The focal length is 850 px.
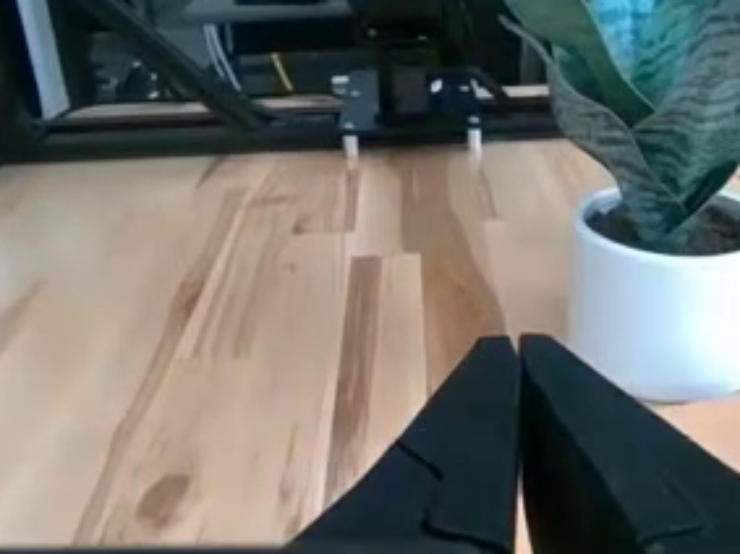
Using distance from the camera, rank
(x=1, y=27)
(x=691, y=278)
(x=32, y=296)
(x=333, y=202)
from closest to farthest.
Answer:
(x=691, y=278) → (x=32, y=296) → (x=333, y=202) → (x=1, y=27)

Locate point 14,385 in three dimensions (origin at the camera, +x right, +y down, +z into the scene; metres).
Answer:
(-0.177, 0.054, 0.443)

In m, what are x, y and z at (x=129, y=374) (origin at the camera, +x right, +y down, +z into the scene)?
(-0.121, 0.049, 0.445)

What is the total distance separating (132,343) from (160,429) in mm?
84

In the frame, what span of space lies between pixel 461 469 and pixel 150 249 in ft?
1.76

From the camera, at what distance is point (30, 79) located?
77.4 cm

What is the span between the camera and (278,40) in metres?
1.07

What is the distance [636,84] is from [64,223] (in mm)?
438

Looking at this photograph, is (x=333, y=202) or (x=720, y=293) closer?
(x=720, y=293)

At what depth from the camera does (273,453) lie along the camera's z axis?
37.9 centimetres

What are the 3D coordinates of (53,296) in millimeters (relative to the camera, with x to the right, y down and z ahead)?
(-189, 11, 528)

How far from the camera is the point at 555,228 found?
0.56m

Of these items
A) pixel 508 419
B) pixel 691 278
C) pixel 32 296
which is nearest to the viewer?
pixel 508 419

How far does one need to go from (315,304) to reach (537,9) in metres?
0.22

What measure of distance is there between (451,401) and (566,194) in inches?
21.69

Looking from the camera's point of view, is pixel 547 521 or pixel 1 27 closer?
pixel 547 521

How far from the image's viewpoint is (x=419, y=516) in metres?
0.06

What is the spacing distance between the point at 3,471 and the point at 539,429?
1.156ft

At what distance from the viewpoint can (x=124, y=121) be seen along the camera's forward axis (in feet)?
2.59

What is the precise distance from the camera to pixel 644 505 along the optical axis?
6.3 centimetres

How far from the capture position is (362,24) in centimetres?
71.0

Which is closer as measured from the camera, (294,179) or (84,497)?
(84,497)

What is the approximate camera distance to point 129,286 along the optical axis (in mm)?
536
